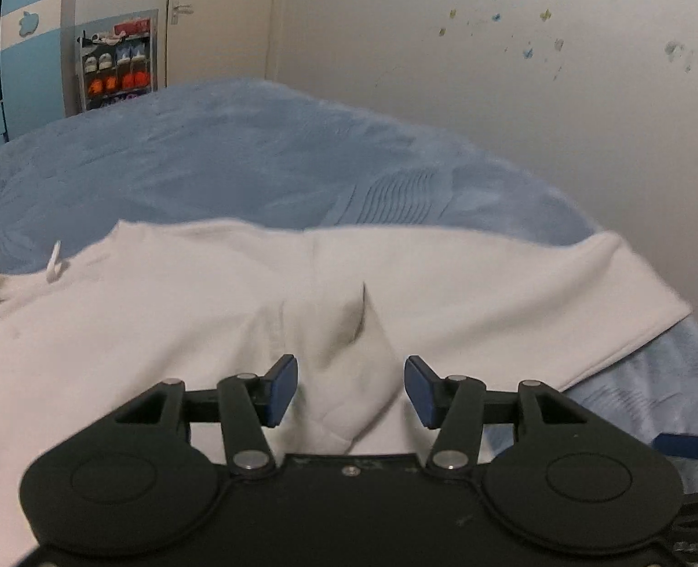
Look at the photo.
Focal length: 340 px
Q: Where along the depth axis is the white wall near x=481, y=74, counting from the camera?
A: 1.077m
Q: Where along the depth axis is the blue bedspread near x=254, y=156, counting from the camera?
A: 0.343m
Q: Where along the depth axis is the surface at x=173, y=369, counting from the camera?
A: 0.149m
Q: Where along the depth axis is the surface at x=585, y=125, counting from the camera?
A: 0.840m
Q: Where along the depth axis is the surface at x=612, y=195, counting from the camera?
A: 0.842m
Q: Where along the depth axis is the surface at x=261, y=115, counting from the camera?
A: 0.470m
